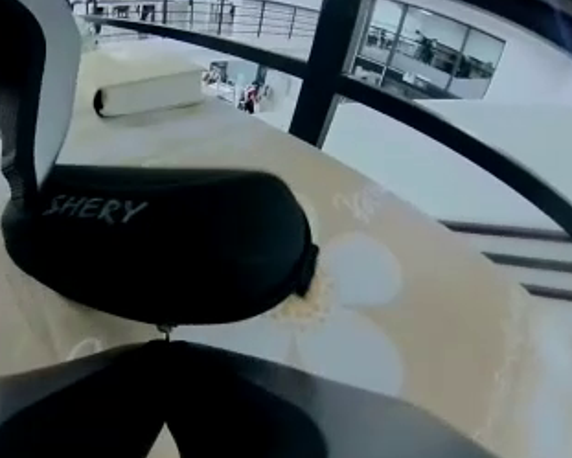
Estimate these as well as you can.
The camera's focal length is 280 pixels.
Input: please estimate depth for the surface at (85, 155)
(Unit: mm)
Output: Approx. 204 millimeters
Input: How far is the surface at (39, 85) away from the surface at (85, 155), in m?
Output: Approx. 0.158 meters
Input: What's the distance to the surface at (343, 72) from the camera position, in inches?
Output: Approx. 16.2 inches
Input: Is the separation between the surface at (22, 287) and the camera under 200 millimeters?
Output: Yes
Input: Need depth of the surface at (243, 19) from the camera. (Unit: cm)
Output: Approx. 421.3 centimeters
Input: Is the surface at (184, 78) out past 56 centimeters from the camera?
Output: No
